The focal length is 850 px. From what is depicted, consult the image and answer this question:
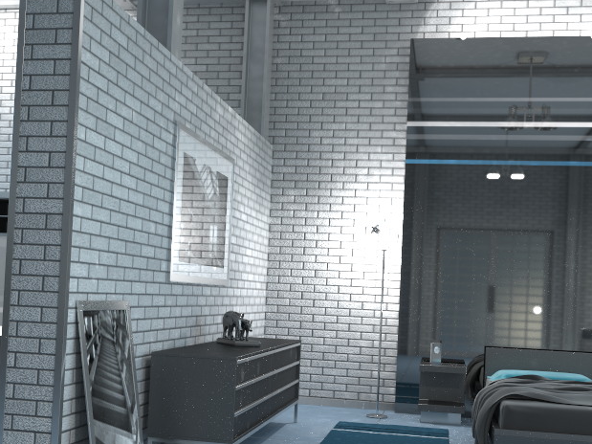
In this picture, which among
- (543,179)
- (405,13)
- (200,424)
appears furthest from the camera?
(405,13)

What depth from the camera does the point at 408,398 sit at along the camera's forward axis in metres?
7.79

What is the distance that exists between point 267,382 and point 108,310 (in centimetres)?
175

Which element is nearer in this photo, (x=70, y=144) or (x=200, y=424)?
(x=70, y=144)

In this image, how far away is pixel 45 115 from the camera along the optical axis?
155 inches

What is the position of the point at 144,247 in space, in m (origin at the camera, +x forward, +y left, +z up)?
(4.87, 0.87, -0.15)

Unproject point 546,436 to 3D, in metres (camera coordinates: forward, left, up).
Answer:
(5.32, -1.58, -1.35)

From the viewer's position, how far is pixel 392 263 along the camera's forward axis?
26.5ft

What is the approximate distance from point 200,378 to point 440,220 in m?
3.74

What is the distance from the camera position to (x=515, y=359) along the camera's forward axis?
296 inches

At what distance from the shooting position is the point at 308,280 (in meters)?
8.21

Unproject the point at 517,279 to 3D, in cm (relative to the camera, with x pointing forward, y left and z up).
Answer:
(773, -201, -53)

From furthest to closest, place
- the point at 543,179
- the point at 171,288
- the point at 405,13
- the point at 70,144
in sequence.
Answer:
the point at 405,13 → the point at 543,179 → the point at 171,288 → the point at 70,144

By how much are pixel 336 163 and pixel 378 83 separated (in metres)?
0.86

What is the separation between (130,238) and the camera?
15.3ft

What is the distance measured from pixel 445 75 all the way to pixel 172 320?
3.94 m

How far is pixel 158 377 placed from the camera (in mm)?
4841

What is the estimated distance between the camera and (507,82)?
7913 millimetres

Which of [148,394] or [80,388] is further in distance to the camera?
[148,394]

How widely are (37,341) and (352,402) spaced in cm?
466

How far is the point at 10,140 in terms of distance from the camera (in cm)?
888

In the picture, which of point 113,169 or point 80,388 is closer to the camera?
point 80,388

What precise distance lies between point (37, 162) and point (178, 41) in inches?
72.7
